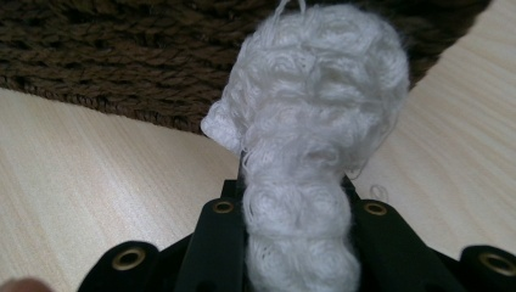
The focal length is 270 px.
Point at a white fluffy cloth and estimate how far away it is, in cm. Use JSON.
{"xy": [306, 111], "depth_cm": 6.5}
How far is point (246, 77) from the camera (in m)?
0.07
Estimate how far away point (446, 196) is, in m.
0.12
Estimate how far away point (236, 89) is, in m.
0.08
